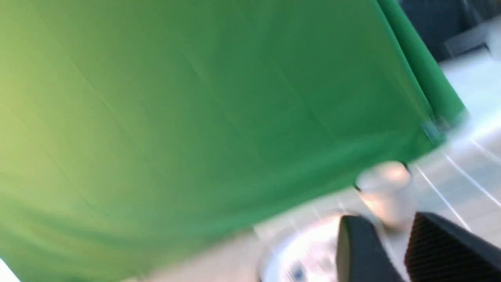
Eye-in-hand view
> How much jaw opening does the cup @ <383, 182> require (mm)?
67mm
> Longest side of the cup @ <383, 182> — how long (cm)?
9.8cm
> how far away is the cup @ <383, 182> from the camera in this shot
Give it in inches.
19.7in
